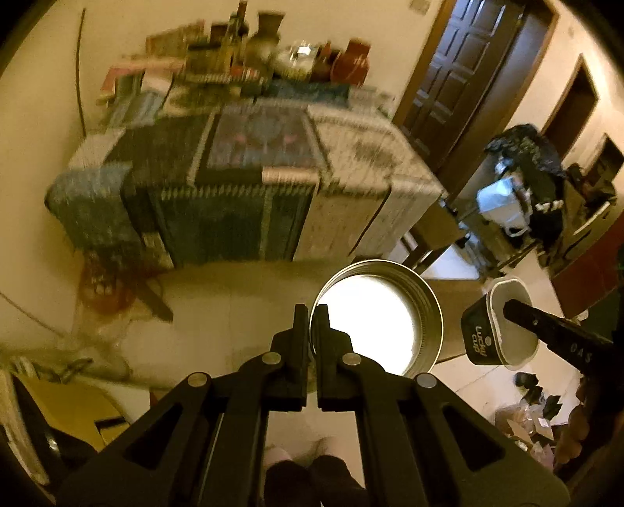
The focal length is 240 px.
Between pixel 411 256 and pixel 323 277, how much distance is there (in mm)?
410

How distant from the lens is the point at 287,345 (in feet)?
0.31

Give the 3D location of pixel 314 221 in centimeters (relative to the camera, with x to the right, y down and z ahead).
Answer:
(0.5, -5.2, 41.1)

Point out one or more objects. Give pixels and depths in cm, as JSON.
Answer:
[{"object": "table", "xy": [234, 176], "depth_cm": 31.2}, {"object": "round metal tin", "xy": [384, 312], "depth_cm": 16.4}]

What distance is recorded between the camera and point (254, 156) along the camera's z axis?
34.5 cm

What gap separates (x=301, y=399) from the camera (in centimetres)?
6.8

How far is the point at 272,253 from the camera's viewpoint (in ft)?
1.52

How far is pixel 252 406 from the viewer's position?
5.8 centimetres

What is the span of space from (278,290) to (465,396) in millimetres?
1107

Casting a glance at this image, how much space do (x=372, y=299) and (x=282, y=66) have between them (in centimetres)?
73.3

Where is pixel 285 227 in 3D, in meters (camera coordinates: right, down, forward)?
(-0.045, -0.042, 0.409)

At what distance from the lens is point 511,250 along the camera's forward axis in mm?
1091

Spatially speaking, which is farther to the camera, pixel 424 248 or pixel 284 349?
pixel 424 248

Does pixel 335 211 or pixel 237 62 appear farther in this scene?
pixel 237 62

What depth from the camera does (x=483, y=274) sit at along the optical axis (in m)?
1.27

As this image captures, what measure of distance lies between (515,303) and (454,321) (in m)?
0.53

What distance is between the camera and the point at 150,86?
36.8cm

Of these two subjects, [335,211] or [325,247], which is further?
[325,247]
